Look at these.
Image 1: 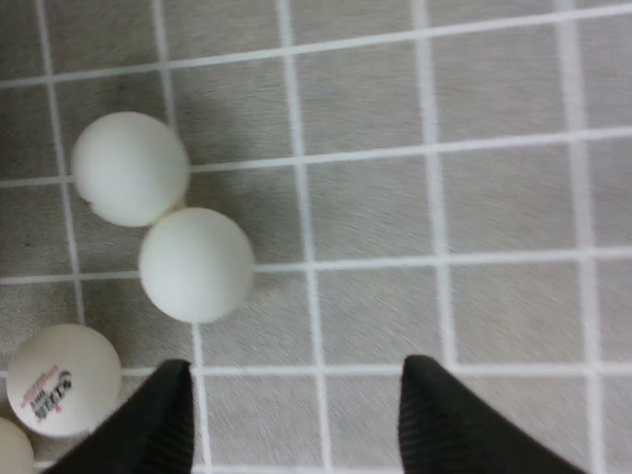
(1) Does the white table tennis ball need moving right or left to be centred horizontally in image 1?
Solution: right
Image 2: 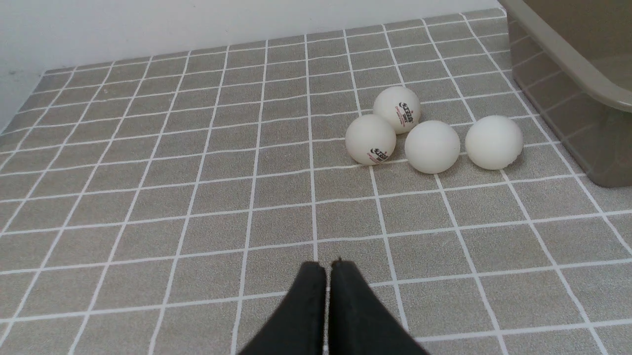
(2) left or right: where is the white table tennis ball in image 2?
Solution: right
